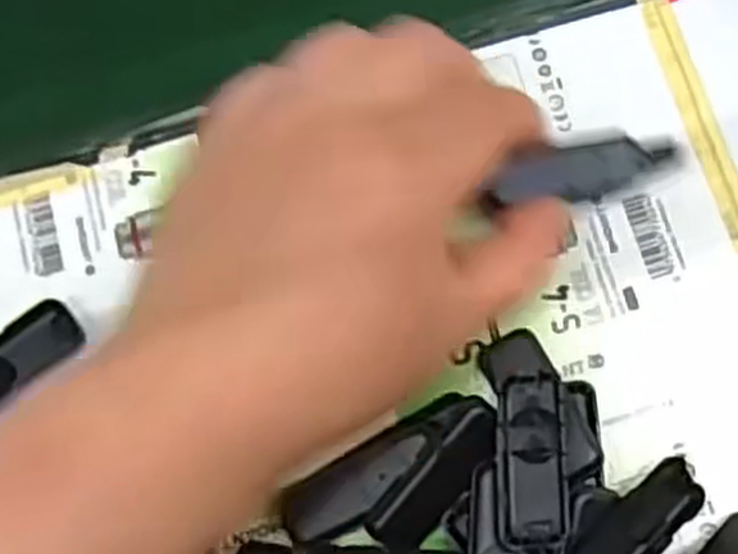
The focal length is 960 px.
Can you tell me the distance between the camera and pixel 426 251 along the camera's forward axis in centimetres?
22.7

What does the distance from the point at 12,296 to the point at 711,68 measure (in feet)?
0.73

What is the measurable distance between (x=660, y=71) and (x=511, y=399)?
11.4cm

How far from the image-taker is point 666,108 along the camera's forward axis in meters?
0.28

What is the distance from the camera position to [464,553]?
256 millimetres

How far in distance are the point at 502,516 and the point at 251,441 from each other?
0.243 feet

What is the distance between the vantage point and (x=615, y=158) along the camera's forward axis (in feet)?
0.90

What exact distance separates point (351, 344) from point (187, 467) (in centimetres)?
4.2

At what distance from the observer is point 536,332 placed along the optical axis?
276 millimetres

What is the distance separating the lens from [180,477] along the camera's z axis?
214mm

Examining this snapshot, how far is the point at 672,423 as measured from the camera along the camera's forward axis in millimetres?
264

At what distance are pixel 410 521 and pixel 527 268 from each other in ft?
0.25

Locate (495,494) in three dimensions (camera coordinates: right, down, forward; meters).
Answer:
(0.034, 0.058, 0.256)

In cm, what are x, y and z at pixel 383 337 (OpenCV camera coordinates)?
(0.4, 1.4, 22.5)

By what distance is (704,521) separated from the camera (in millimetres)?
255

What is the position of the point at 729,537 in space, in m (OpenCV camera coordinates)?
(0.095, 0.070, 0.243)

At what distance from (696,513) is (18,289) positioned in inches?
8.18

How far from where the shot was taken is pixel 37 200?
31.8 cm
